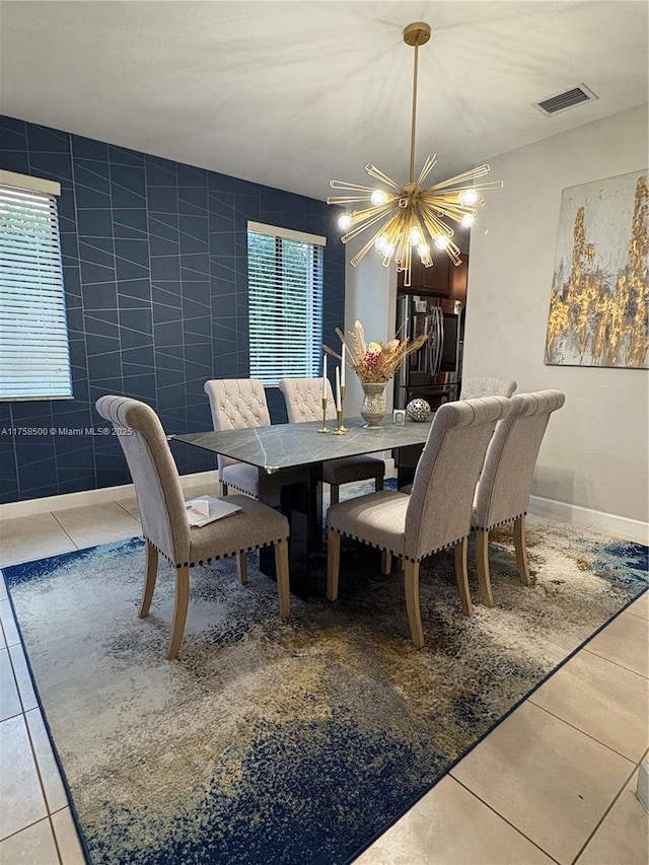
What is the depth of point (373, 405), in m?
2.911
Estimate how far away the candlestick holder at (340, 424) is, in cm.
270.6
